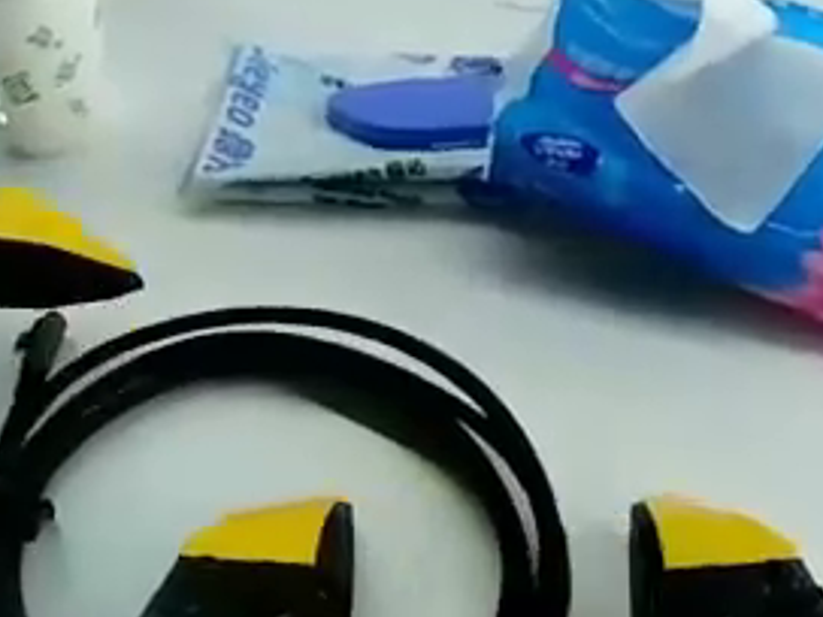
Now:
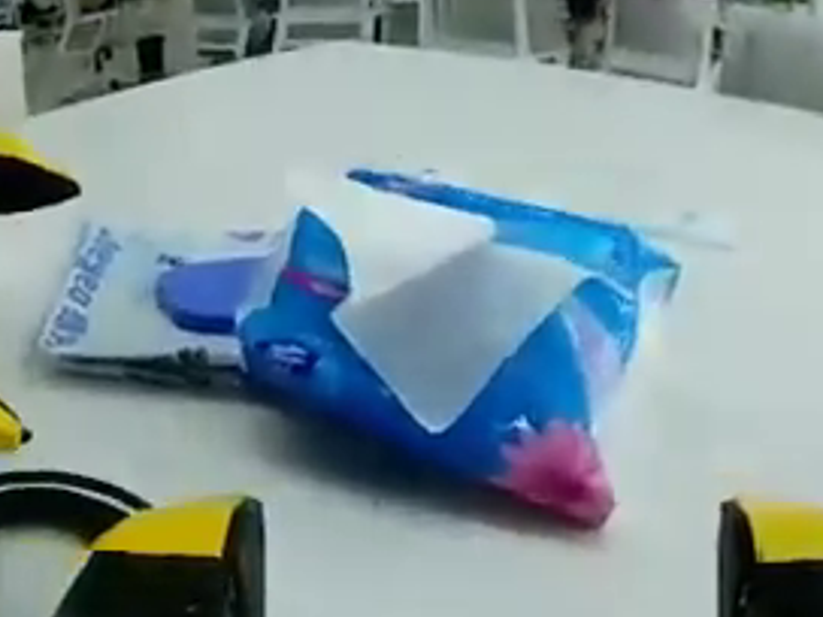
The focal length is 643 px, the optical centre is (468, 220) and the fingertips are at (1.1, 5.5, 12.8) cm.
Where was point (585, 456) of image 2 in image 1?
out of view
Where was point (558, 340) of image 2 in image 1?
out of view
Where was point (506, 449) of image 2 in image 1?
[808, 256]
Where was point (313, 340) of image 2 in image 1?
[585, 134]
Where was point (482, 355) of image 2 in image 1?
[787, 151]
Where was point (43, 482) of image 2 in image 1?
[229, 324]
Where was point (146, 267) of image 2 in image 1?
[311, 88]
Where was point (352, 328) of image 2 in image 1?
[638, 119]
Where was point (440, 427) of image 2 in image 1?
[748, 226]
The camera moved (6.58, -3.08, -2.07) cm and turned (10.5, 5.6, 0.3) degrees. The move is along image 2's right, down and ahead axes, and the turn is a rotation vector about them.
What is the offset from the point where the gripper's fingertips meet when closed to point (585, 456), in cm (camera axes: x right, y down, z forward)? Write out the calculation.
Match in image 1: out of view, so can't triangulate
Depth: about 17.9 cm
Right of the camera: about 3.5 cm
Down from the camera: about 7.0 cm
Offset = (right, down, depth) - fingertips = (3.5, 7.0, 17.9) - (1.1, 5.5, 12.8) = (2.4, 1.5, 5.1) cm
Between the fingers? no
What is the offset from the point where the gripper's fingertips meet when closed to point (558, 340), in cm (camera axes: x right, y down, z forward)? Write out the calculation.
Match in image 1: out of view, so can't triangulate
Depth: about 18.7 cm
Right of the camera = (x - centre x) * depth / focal length = (558 - 468) * 18.7 / 643 = 2.6 cm
Down from the camera = (y - centre y) * depth / focal length = (340 - 220) * 18.7 / 643 = 3.5 cm
Offset = (right, down, depth) - fingertips = (2.6, 3.5, 18.7) - (1.1, 5.5, 12.8) = (1.5, -2.0, 5.9) cm
Between the fingers? no
